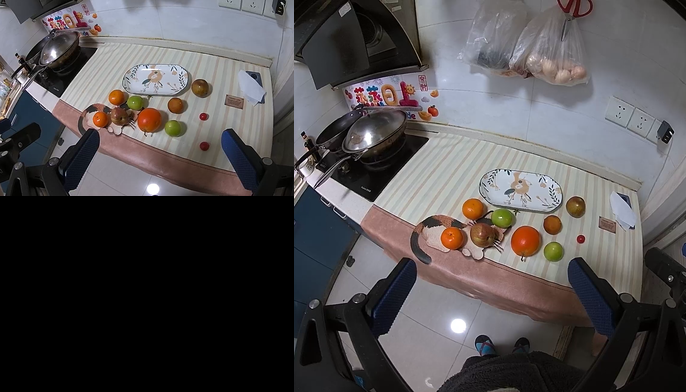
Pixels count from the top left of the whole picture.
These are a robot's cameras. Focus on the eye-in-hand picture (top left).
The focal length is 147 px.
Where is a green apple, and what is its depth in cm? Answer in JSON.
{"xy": [172, 127], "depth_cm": 43.5}
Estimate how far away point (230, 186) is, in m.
0.330
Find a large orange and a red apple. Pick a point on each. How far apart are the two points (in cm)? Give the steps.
Large orange: pixel (149, 119), depth ≈ 45.2 cm
Red apple: pixel (119, 116), depth ≈ 48.7 cm
Gap across the image ≈ 10.8 cm
Depth gap = 48.7 − 45.2 = 3.5 cm
Straight-line distance = √(gap across the image² + depth gap²) = √(10.8² + 3.5²) = 11.4 cm
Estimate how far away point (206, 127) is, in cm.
46.4
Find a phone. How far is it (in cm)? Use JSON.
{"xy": [255, 76], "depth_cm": 53.5}
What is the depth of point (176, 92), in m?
0.542
